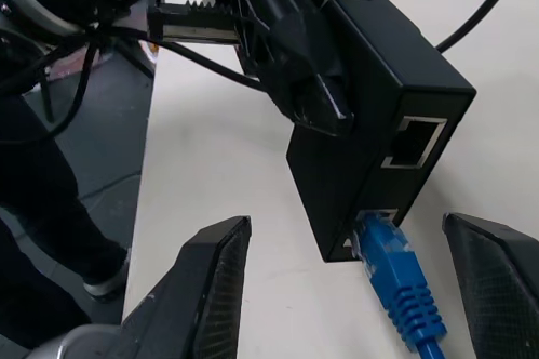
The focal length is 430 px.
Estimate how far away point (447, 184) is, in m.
0.219
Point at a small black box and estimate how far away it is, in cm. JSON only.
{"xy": [409, 98], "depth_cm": 8.8}
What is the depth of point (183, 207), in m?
0.252
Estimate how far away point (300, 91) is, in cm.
11.0
